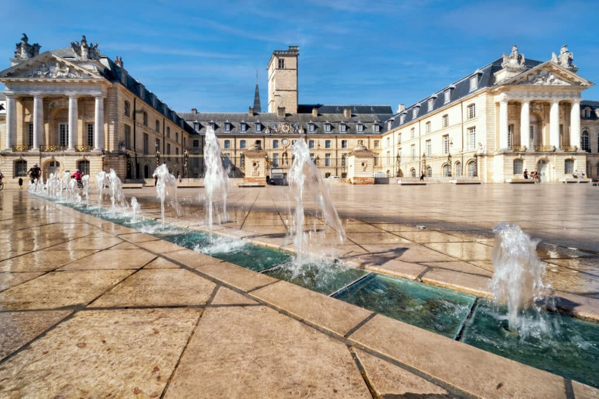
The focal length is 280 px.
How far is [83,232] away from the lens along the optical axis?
392 centimetres

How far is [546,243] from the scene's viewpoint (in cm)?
320

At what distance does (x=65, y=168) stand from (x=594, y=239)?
117ft

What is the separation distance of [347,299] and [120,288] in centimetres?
153

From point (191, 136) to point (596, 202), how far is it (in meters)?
53.7

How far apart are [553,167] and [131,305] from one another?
4041 cm

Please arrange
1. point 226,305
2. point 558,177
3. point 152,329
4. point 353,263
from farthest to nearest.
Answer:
point 558,177
point 353,263
point 226,305
point 152,329

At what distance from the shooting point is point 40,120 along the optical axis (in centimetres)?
2738

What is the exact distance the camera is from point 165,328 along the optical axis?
53.5 inches

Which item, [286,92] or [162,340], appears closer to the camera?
[162,340]

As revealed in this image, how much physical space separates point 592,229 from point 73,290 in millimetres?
6235

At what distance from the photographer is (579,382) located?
1.06m

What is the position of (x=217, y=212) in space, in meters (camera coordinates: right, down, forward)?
(-1.90, 0.30, 6.39)

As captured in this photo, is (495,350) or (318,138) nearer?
(495,350)

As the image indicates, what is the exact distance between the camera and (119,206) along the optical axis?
809cm

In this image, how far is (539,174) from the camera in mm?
30031

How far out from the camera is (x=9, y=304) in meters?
1.62

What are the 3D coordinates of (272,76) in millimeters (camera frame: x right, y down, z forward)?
(-6093, -27648, 61781)

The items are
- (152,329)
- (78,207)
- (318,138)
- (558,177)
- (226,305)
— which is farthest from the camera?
(318,138)

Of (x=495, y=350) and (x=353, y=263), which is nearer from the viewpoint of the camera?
(x=495, y=350)

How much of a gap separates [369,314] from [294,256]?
1464 mm

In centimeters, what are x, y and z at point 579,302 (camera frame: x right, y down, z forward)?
(168, 62, 166)

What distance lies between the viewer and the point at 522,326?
1.53 metres
